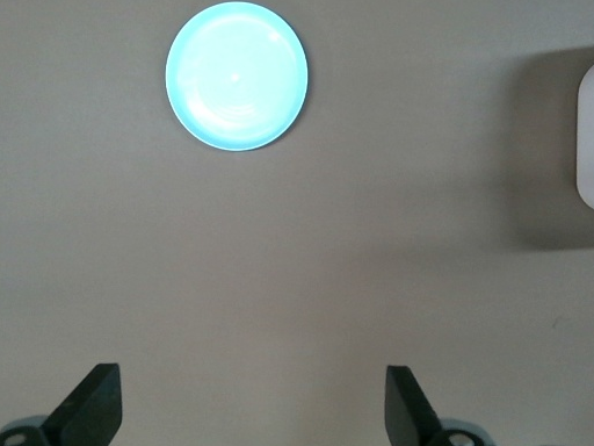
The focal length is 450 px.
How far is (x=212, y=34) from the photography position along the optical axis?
57.8cm

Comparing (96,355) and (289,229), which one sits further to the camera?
(96,355)

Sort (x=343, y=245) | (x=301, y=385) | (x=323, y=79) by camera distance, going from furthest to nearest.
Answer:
1. (x=301, y=385)
2. (x=343, y=245)
3. (x=323, y=79)

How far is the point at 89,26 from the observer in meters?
0.59

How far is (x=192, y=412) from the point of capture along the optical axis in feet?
2.25

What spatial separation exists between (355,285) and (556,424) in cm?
36.1

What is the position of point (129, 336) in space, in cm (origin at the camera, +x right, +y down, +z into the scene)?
(-25.3, 17.0, 66.7)

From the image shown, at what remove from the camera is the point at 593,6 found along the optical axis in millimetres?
562

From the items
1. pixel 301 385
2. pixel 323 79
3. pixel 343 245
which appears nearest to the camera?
pixel 323 79

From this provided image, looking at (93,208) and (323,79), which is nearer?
(323,79)

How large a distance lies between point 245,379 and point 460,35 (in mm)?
560

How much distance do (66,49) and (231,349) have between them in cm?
48.0

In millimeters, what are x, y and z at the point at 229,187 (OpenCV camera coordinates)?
(-94, -49, 621)

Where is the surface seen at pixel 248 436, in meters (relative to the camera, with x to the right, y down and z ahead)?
(-0.074, 0.328, 0.689)

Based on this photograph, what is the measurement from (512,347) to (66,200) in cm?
67.1

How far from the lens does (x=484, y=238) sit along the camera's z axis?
620mm

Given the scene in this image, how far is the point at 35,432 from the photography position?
10.7 centimetres

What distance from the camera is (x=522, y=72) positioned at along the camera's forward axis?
1.900 ft

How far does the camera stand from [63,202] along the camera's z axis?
63.4cm

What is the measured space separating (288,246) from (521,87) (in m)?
0.37

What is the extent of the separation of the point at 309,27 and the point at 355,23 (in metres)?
0.06

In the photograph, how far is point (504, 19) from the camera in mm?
569

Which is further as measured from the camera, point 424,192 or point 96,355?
point 96,355
